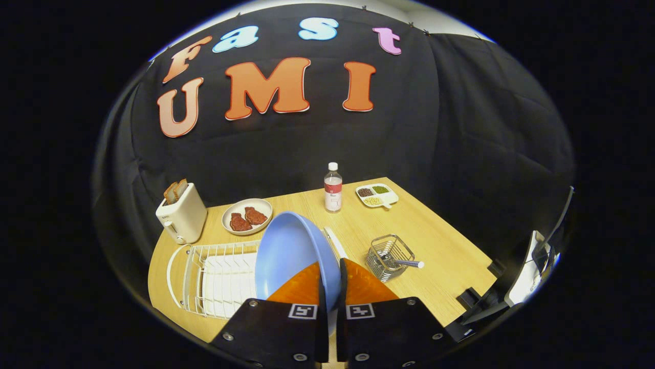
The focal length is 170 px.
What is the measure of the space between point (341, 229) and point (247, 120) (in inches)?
22.53

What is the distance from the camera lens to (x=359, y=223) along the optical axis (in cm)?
52.0

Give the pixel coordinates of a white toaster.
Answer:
(182, 215)

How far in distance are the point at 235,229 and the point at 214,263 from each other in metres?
0.15

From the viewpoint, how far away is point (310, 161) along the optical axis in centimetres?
70.8

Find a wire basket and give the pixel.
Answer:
(390,257)

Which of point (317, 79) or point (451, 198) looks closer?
point (317, 79)

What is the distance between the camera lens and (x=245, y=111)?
1.679 ft

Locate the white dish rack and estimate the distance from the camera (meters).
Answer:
(215, 279), 0.287 meters

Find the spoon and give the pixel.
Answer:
(409, 263)

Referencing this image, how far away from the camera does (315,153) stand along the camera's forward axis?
69.8 centimetres

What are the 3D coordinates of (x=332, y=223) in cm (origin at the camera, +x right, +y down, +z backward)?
(0.5, 11.6, -52.2)

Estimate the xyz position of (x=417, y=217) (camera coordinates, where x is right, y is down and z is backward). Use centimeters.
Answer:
(30.4, 10.4, -52.8)

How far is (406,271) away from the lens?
0.34m

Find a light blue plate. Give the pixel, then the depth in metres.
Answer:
(287, 251), 0.214 metres

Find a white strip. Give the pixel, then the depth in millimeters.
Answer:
(335, 242), 332 millimeters

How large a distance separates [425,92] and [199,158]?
1.17 m

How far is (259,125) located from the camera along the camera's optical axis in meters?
0.56

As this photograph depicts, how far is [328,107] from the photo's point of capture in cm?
60.3

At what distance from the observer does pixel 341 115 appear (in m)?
0.64

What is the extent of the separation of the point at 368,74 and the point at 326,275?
815 mm

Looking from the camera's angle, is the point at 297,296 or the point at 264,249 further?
the point at 264,249

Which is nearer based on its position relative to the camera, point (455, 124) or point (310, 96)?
point (310, 96)
